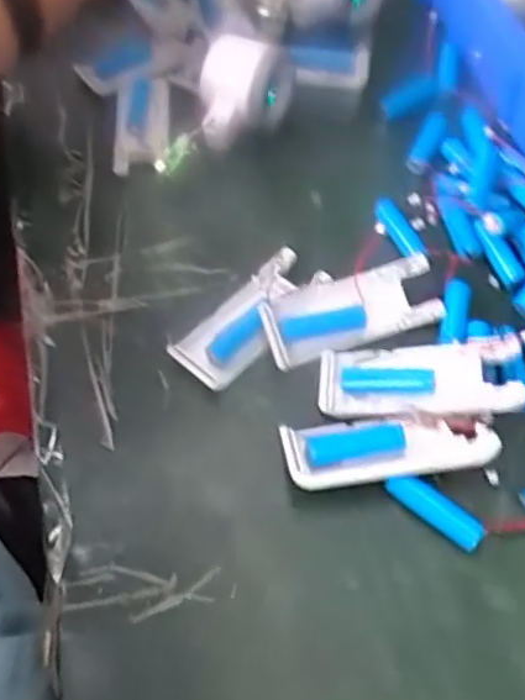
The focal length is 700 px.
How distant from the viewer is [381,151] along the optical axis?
19.53 inches

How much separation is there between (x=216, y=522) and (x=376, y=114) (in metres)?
0.331

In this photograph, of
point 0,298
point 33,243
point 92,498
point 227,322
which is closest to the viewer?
point 92,498

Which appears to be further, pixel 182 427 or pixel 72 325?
pixel 72 325

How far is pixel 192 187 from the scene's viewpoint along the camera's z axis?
0.485 metres

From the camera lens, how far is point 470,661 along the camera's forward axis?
12.71 inches

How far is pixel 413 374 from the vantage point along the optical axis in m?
0.380

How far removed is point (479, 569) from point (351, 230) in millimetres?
217

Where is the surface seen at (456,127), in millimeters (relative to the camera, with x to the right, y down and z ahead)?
(135, -155, 482)

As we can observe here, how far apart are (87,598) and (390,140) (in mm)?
365

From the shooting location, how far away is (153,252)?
18.01 inches

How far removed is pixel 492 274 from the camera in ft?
1.428

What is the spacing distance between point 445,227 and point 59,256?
25.4 cm

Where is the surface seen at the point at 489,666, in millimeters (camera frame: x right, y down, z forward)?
(101, 141, 322)

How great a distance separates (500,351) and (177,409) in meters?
0.178

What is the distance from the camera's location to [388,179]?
0.473m

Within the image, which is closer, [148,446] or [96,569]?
[96,569]

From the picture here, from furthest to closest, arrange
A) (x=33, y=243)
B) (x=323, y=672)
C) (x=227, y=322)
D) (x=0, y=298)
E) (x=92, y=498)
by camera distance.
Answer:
(x=0, y=298), (x=33, y=243), (x=227, y=322), (x=92, y=498), (x=323, y=672)

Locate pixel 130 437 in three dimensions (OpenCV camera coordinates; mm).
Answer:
(-74, 49, 387)

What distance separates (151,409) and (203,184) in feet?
0.577

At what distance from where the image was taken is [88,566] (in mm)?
347

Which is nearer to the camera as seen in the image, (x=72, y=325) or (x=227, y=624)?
(x=227, y=624)

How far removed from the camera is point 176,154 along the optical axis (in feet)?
1.577
